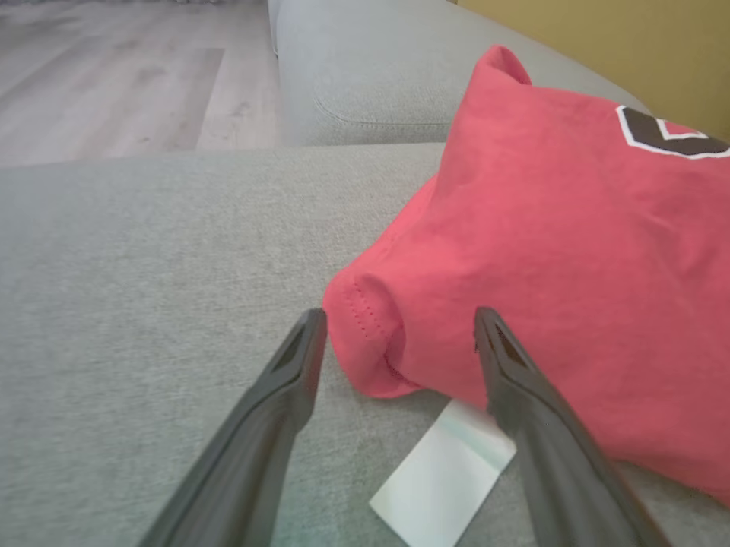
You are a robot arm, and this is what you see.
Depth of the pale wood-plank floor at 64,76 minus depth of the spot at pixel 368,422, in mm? 1393 mm
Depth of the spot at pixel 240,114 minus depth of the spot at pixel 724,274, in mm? 1173 mm
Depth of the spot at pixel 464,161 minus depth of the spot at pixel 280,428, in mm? 80 mm
